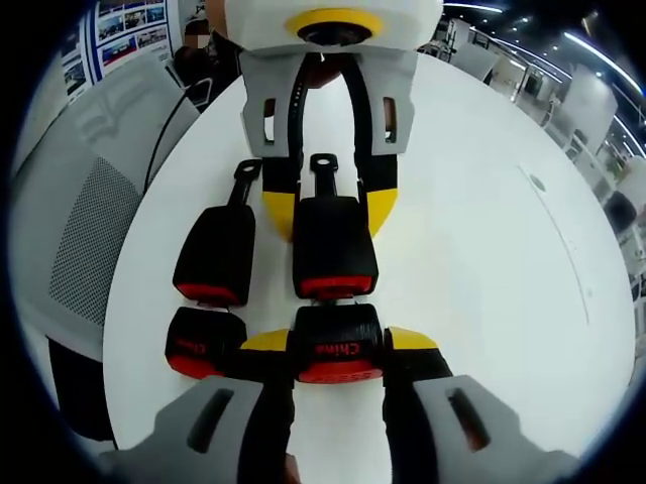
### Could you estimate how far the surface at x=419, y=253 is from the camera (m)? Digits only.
0.165

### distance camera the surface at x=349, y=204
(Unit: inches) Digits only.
5.9

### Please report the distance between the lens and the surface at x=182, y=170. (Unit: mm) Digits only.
222

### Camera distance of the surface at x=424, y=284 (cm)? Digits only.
15.0

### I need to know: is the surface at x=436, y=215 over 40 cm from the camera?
No

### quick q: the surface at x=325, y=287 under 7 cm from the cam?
No

